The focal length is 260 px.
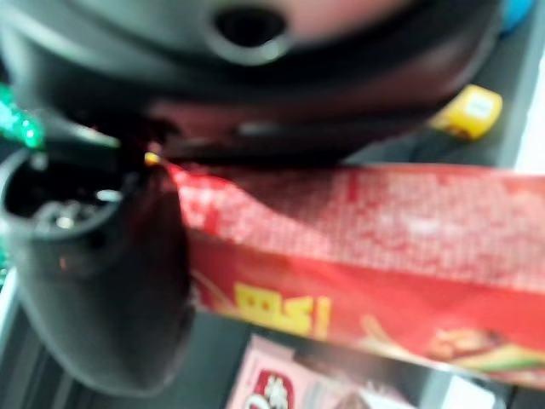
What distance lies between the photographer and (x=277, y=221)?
77 mm

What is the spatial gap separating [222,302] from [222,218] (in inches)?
1.12

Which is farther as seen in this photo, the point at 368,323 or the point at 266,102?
the point at 368,323

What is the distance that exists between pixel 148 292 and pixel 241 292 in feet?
0.09

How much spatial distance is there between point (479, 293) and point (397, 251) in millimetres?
21

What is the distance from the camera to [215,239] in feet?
0.25

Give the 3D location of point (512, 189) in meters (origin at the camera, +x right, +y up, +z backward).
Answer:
(0.067, 0.007, -0.071)

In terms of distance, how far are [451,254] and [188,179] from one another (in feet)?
0.26

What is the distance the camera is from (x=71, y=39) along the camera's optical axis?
3.9 cm

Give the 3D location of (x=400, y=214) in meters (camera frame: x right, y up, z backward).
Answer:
(0.036, 0.000, -0.073)

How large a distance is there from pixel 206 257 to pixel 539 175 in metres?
0.10

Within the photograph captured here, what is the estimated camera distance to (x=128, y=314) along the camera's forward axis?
0.06 meters

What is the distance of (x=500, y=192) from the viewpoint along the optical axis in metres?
0.07

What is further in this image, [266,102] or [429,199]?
[429,199]

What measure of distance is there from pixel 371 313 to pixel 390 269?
0.01 m

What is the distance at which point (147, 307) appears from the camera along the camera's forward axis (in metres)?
0.07

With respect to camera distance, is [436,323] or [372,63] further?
[436,323]

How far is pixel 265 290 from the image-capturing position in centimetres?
7.8

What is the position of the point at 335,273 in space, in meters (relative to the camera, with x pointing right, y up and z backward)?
(0.018, -0.017, -0.070)

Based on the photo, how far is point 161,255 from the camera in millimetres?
66

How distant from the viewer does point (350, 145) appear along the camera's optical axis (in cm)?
6.4
